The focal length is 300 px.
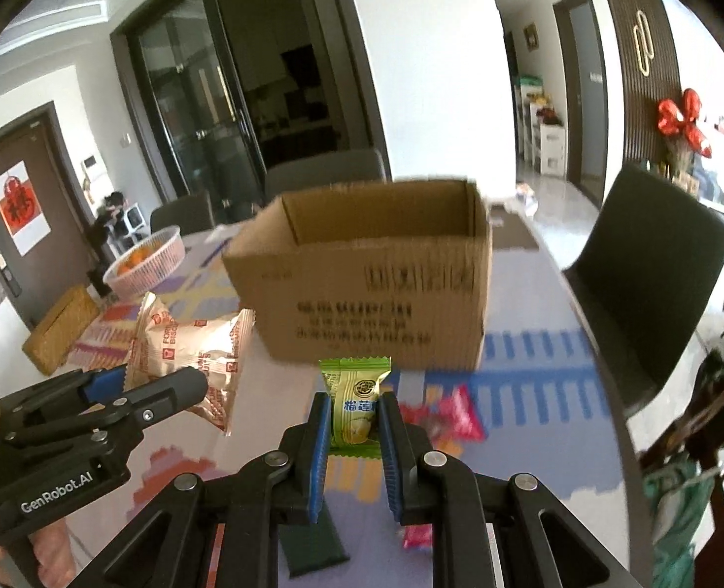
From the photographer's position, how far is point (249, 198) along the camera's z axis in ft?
5.739

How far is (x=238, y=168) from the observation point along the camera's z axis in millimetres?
1624

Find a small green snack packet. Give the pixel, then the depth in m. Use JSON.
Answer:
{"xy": [352, 403], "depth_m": 0.104}

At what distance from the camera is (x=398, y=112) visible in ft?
3.824

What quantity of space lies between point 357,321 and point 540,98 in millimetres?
3900

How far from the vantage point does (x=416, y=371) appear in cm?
29.8

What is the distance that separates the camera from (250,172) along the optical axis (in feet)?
5.342

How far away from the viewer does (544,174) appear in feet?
9.269

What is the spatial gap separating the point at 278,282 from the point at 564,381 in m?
0.290

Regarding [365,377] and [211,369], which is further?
[211,369]

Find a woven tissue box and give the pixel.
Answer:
(61, 329)

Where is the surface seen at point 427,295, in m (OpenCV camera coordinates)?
(0.050, 0.001, 0.227)

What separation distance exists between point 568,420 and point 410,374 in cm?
16.7

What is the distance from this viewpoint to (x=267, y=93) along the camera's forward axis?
294.3 centimetres

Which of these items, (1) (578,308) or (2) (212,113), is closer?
(1) (578,308)

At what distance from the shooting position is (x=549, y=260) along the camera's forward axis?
0.401 metres

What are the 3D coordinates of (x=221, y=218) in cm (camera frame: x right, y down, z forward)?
(-95.4, -53.3, 188.5)

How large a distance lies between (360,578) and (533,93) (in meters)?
4.249

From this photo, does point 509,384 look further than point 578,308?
No
